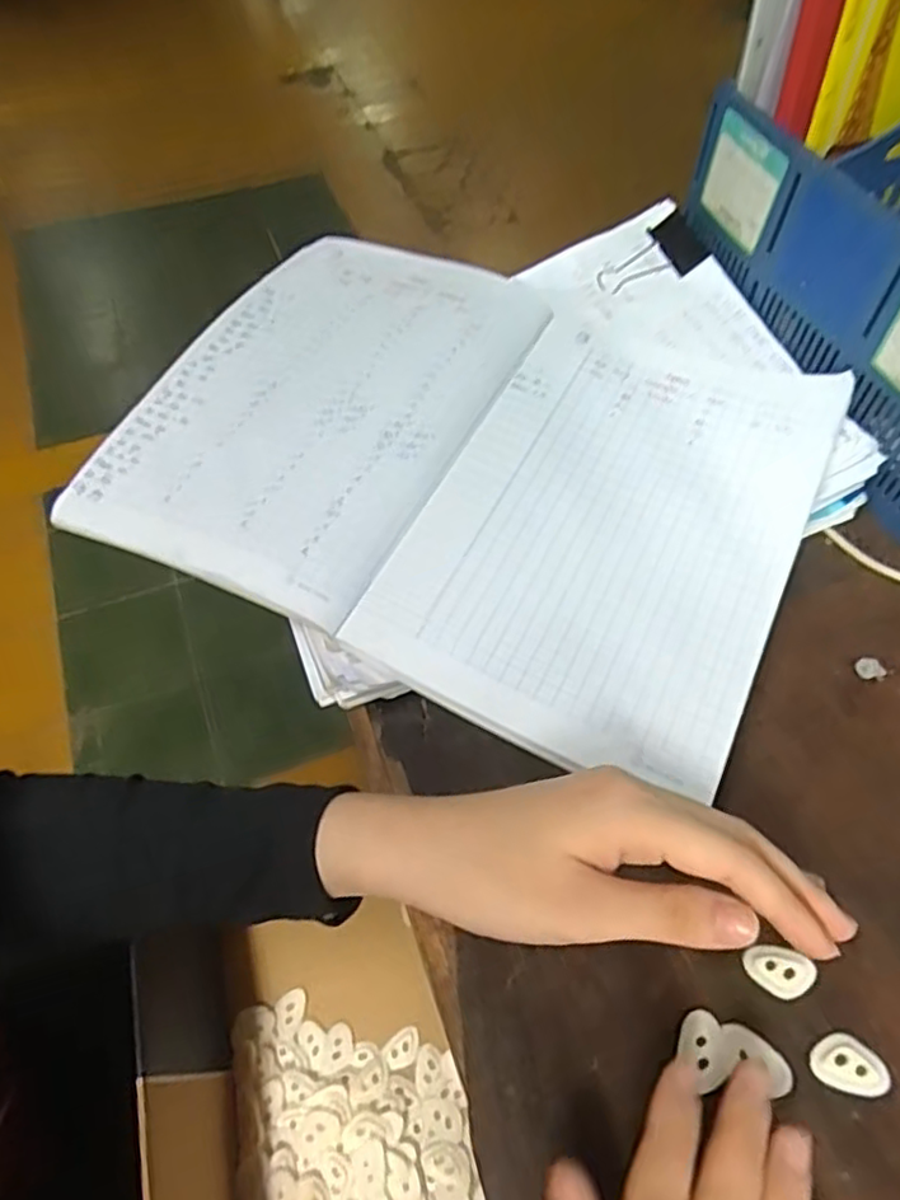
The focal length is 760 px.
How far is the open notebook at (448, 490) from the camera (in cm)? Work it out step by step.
Edges: (69, 479), (744, 709)
True span: about 36.6 cm
Apparent span = sqrt((744 - 69)^2 + (709 - 479)^2) = 713 px
Distance from the camera = focal length * true span / apparent span = 760 * 36.6 / 713 = 39.0 cm
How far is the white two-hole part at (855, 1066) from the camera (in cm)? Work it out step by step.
Edges: (816, 1042), (886, 1095)
True span: about 3.1 cm
Apparent span = sqrt((886 - 816)^2 + (1095 - 1042)^2) = 88 px
Distance from the camera = focal length * true span / apparent span = 760 * 3.1 / 88 = 26.8 cm
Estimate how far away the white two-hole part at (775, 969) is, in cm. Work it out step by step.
Edges: (743, 953), (812, 988)
True span: about 3.0 cm
Apparent span = sqrt((812 - 743)^2 + (988 - 953)^2) = 77 px
Distance from the camera = focal length * true span / apparent span = 760 * 3.0 / 77 = 29.6 cm
